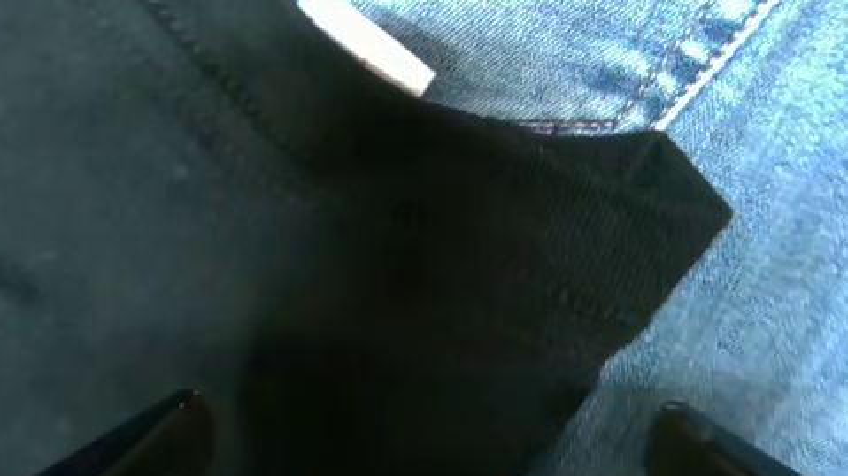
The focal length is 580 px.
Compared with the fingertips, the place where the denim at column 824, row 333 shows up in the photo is higher.
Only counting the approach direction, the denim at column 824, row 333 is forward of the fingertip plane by 0.7 centimeters.
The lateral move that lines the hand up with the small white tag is 0.9 centimeters to the left.
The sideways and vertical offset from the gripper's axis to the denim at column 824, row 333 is 6.6 centimeters to the right and 1.4 centimeters up.
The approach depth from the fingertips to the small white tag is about 3.0 centimeters.
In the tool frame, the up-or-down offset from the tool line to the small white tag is 5.5 centimeters up.
